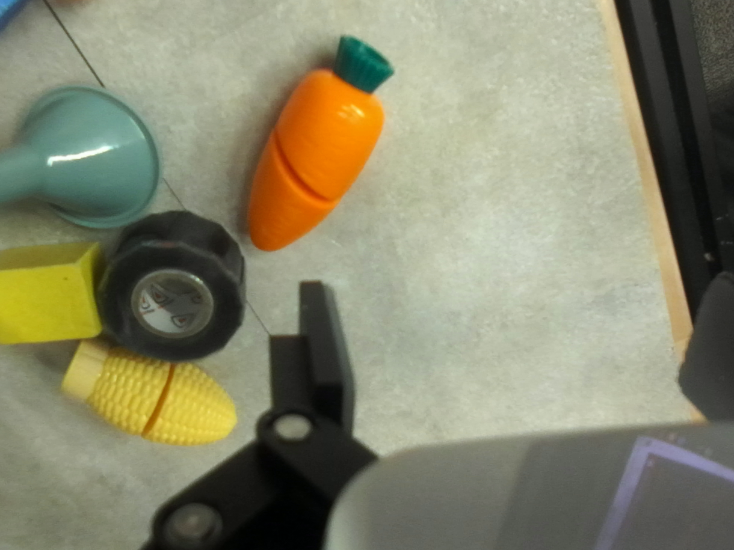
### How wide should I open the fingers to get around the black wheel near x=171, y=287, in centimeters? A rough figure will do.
I'd say 5 cm.

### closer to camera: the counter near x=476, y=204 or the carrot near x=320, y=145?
The nearer one is the carrot.

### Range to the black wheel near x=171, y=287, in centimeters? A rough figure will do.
Estimated at 24 cm.

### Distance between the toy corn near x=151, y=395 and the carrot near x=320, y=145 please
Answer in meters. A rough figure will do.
The distance is about 0.12 m.

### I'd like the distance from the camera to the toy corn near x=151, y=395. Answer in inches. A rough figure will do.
The depth is 11 in.

